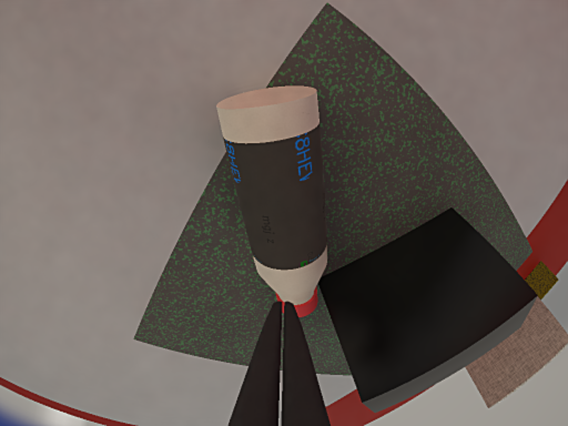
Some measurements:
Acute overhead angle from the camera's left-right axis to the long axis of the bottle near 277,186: 83 deg
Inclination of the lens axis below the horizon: 55 deg
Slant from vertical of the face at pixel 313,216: 58 deg
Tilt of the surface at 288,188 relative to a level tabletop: 4 deg
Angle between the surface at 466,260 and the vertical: 0 deg
